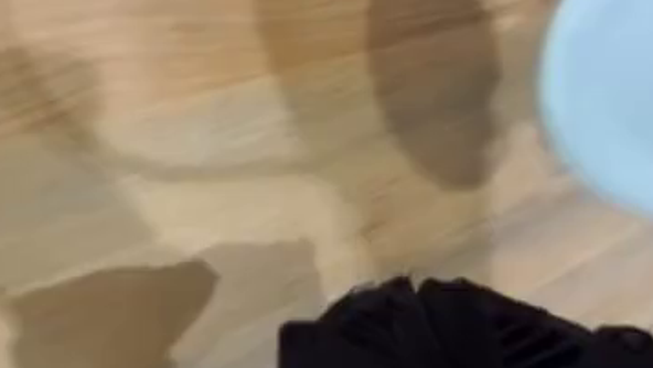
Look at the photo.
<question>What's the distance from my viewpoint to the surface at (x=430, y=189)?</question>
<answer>roughly 31.7 centimeters</answer>
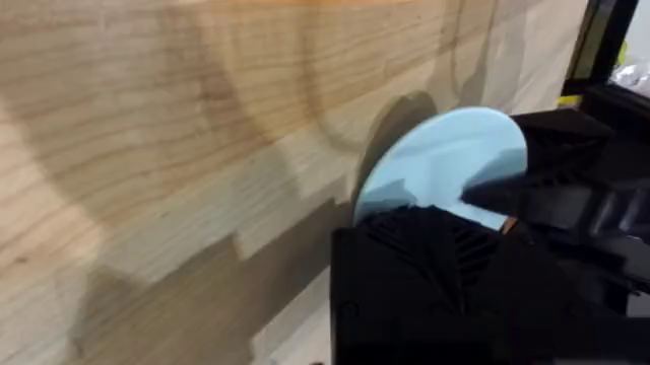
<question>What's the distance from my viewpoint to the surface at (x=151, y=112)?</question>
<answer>roughly 8.9 centimeters</answer>
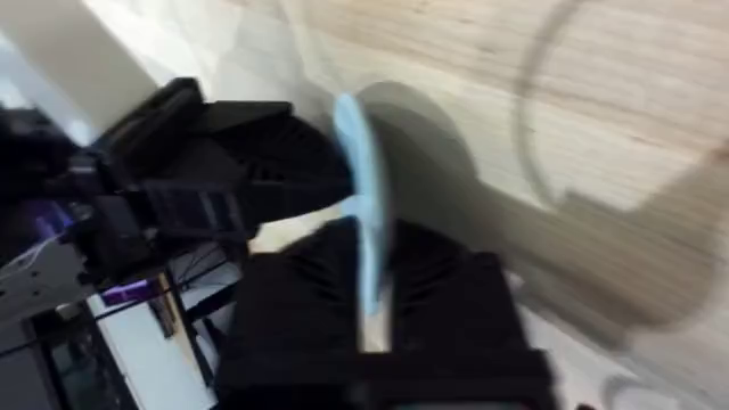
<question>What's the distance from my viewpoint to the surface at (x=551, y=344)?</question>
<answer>roughly 19.4 centimeters</answer>
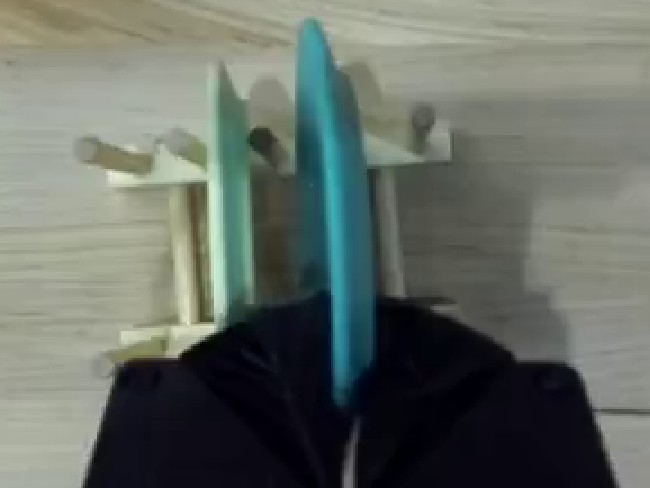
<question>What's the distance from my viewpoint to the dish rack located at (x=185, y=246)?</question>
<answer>roughly 30.8 centimeters</answer>
